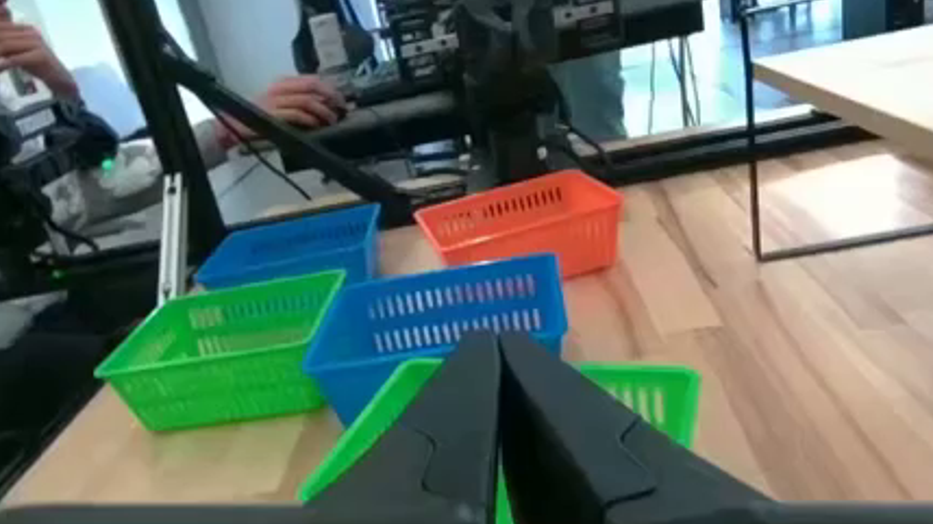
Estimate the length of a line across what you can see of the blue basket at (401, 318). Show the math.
Actual size ≈ 16.6 cm
Edges: (305, 370), (560, 283)
Apparent size = sqrt((560 - 305)^2 + (370 - 283)^2) = 269 px
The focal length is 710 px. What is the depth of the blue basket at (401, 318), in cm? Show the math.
Distance from the camera = focal length * actual size / apparent size = 710 * 16.6 / 269 = 43.8 cm
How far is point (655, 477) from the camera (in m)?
0.063
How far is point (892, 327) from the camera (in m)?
0.406
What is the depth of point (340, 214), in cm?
67.3
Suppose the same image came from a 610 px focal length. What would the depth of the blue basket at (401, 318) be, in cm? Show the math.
Distance from the camera = focal length * actual size / apparent size = 610 * 16.6 / 269 = 37.6 cm
